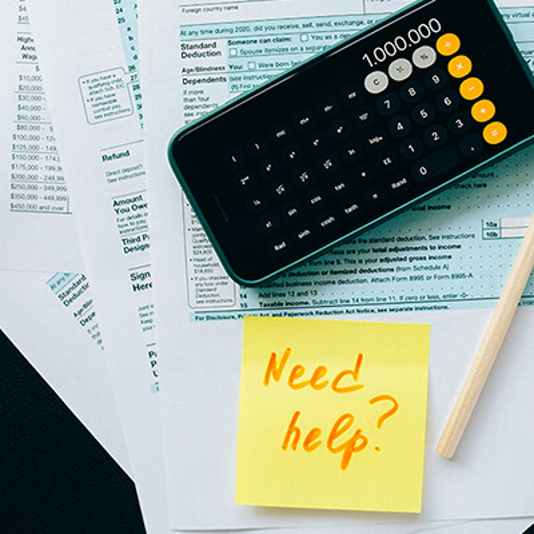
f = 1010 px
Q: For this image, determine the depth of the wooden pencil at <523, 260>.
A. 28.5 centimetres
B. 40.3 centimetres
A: B.
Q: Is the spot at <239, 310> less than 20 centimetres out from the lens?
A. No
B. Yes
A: A.
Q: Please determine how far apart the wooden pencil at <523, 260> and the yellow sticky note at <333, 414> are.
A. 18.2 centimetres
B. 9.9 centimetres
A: B.
